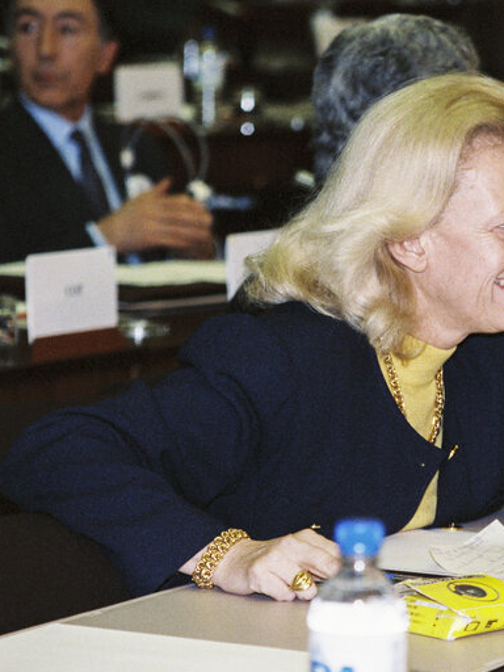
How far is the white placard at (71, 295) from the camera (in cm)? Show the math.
Endpoints: (70, 250), (70, 334)
Physical size ≈ 14.9 cm
Size in the image = 334 - 250 = 84 px
Focal length ≈ 2670 px
Distance = focal length × physical size / size in the image = 2670 × 14.9 / 84 = 473.6 cm
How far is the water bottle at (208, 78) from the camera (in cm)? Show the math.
Endpoints: (212, 28), (203, 129)
Physical size ≈ 36.9 cm
Size in the image = √((212 - 203)² + (129 - 28)²) = 101 px
Distance = focal length × physical size / size in the image = 2670 × 36.9 / 101 = 975.5 cm
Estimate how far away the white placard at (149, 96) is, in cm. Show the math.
Endpoints: (114, 92), (184, 92)
Physical size ≈ 22.9 cm
Size in the image = 184 - 114 = 70 px
Distance = focal length × physical size / size in the image = 2670 × 22.9 / 70 = 873.5 cm
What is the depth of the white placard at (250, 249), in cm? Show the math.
Endpoints: (279, 230), (227, 300)
Physical size ≈ 15.8 cm
Size in the image = √((279 - 227)² + (300 - 230)²) = 87 px
Distance = focal length × physical size / size in the image = 2670 × 15.8 / 87 = 484.9 cm
